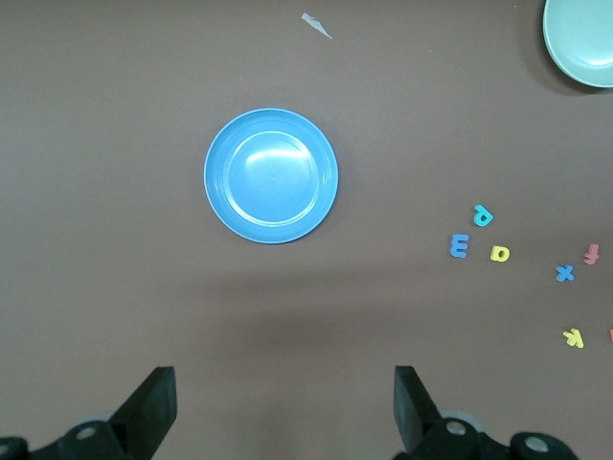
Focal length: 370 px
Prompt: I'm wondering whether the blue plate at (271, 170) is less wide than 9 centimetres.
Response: No

